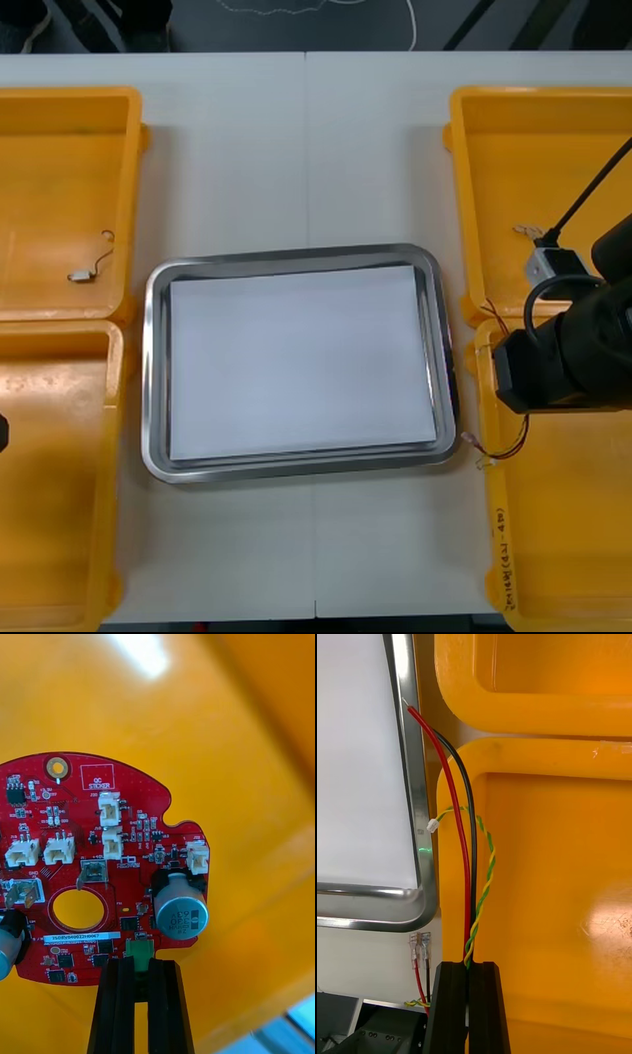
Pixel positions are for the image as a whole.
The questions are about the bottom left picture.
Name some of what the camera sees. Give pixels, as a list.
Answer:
- round red circuit board (86, 842)

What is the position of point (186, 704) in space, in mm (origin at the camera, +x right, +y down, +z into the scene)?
(18, -86, 175)

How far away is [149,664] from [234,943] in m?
0.196

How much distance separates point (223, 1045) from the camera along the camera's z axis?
0.177 metres

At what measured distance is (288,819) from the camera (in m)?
0.201

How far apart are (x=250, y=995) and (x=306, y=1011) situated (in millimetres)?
123

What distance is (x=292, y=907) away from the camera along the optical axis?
20.3cm

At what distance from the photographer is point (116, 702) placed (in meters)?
0.172

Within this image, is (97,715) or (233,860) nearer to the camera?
(97,715)

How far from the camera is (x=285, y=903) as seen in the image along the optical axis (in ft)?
0.683

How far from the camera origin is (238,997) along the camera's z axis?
179 mm

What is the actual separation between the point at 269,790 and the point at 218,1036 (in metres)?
0.158

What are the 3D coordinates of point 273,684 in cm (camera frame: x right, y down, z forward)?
(6.5, -9.0, 15.9)

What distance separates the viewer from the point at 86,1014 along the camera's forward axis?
250 millimetres

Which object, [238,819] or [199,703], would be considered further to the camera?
[238,819]

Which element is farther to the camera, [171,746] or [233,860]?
[233,860]

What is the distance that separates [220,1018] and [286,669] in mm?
200

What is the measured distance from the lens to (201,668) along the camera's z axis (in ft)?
0.552
